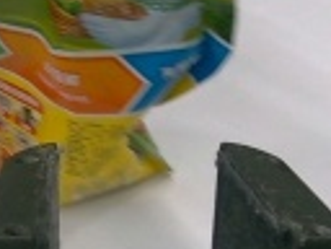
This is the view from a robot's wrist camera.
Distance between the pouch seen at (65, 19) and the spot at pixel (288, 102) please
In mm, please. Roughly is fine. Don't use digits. One hundred ninety-two millimetres
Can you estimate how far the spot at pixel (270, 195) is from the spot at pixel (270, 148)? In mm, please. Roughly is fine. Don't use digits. Two hundred fifty-one millimetres
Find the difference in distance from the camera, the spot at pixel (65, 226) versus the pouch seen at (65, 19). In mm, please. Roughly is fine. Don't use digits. Ninety-eight millimetres
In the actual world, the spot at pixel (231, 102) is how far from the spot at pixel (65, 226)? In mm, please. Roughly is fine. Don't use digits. One hundred thirty-three millimetres
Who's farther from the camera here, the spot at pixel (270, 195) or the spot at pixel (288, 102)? The spot at pixel (288, 102)
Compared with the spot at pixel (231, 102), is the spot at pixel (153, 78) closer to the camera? Yes
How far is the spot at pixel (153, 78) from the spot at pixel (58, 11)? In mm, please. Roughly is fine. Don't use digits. Forty-six millimetres
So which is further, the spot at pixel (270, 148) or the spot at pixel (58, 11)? The spot at pixel (270, 148)
